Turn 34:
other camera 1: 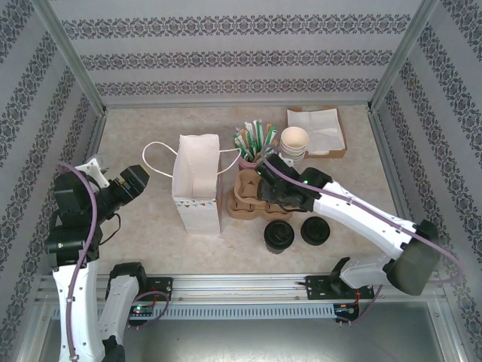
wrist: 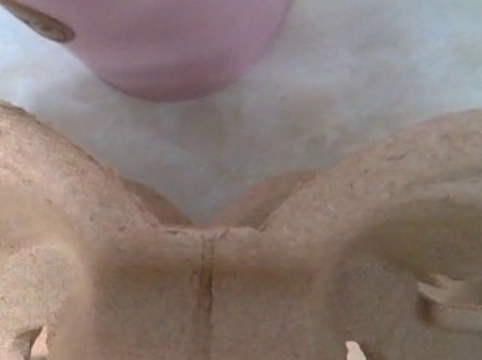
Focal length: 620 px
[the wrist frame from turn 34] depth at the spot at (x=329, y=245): 81 mm.
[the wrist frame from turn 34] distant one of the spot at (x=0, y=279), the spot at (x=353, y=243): The spot at (x=0, y=279).
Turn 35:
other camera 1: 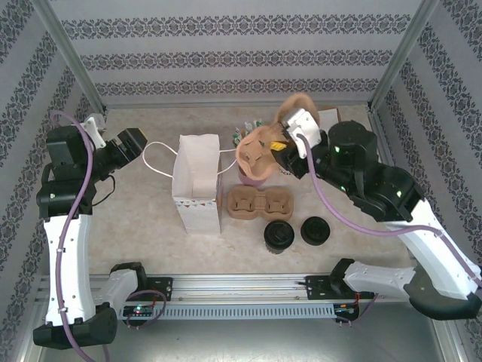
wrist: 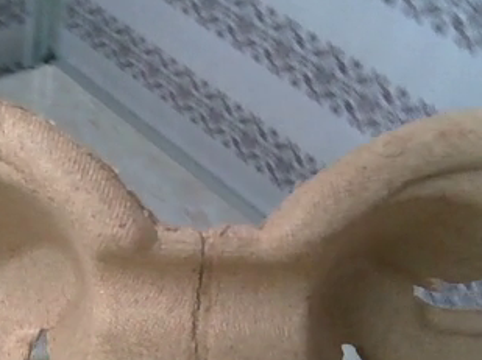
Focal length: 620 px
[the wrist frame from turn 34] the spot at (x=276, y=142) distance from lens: 263 mm.
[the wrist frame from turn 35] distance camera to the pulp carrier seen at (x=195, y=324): 80 mm.
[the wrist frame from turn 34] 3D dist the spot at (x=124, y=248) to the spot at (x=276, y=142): 188 mm.
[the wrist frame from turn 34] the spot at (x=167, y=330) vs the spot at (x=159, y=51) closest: The spot at (x=167, y=330).
